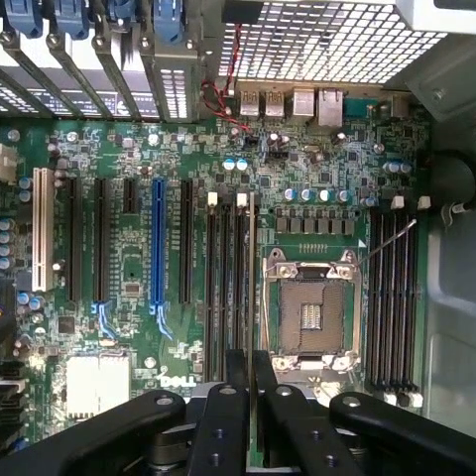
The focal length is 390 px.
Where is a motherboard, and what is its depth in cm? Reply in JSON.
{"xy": [144, 230], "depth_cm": 28.9}
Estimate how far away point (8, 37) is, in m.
0.171
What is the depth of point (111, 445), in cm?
8.4
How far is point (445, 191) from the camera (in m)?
0.283
